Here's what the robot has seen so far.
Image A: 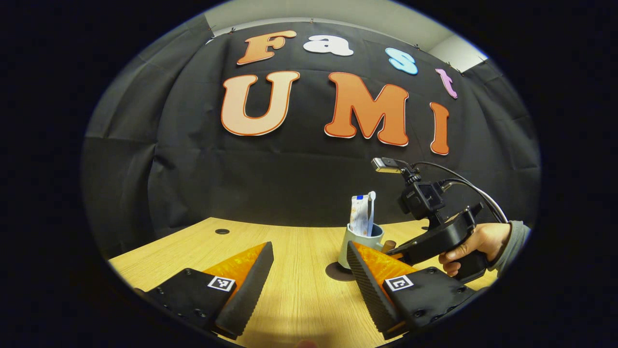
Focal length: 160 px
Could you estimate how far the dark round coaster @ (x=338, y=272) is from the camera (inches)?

13.4 inches.

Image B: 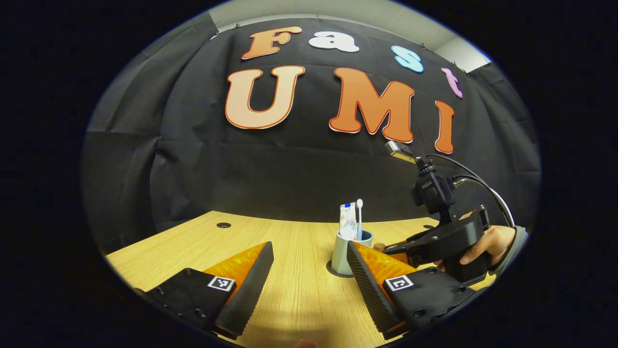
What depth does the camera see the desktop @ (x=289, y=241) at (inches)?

18.9 inches.

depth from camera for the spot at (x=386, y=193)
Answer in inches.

24.4 inches.

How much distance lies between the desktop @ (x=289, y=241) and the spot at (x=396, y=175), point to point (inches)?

20.8 inches.

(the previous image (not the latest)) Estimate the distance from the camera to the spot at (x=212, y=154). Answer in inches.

21.1 inches.

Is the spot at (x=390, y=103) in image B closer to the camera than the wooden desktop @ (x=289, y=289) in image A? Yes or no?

No.

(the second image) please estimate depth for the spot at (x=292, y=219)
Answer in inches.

24.9 inches.

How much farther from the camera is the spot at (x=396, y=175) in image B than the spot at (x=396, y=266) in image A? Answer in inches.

20.4 inches.

